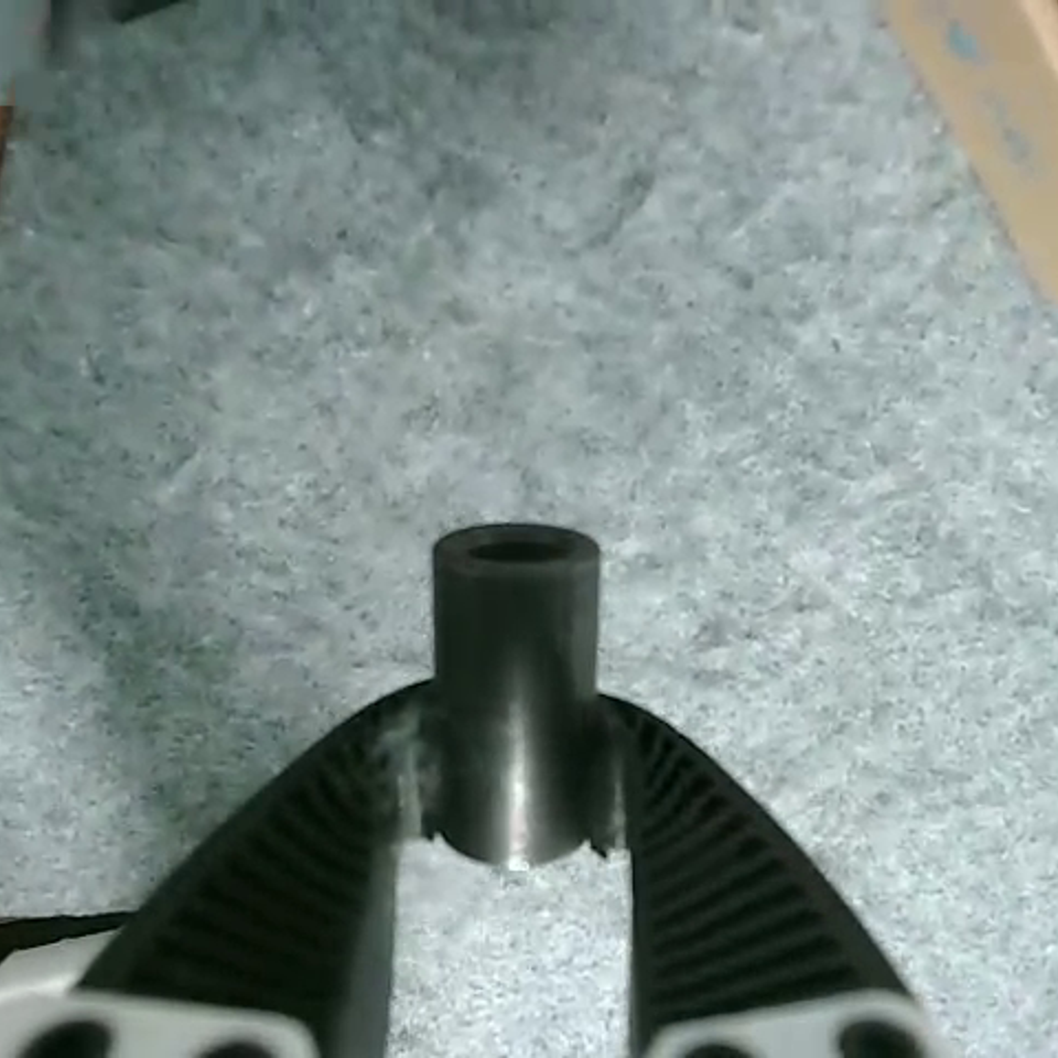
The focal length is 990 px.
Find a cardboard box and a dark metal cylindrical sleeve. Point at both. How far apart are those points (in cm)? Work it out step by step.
Cardboard box: pixel (1017, 89), depth ≈ 18.0 cm
Dark metal cylindrical sleeve: pixel (512, 585), depth ≈ 11.0 cm
Difference in the image plane ≈ 12.2 cm
Depth difference = 18.0 - 11.0 = 7.0 cm
Distance = √(difference in the image plane² + depth difference²) = √(12.2² + 7.0²) = 14.1 cm
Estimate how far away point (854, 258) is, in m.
0.221
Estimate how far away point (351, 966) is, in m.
0.087
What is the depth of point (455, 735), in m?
0.115
